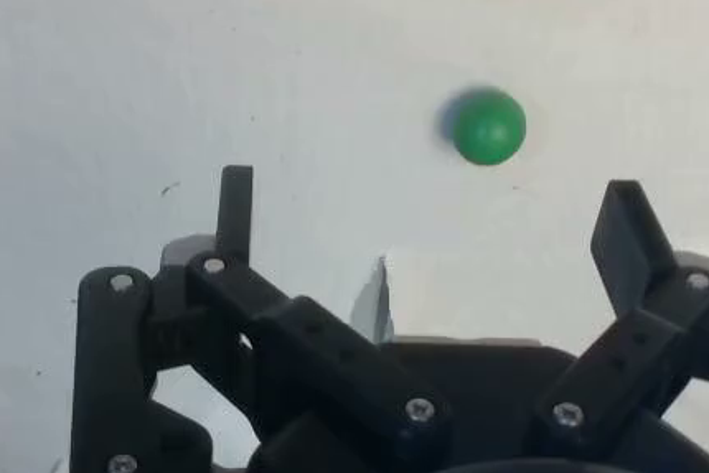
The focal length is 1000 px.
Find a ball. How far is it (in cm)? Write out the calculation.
Location: (487, 127)
Opposite edges: (488, 89), (488, 163)
Span in the image = 163 − 89 = 74 px
Real span ≈ 4.2 cm
Distance = focal length × real span / span in the image = 1000 × 4.2 / 74 = 56.8 cm
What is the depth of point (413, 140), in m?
0.624
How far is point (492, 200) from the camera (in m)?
0.656
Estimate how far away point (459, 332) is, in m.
0.743
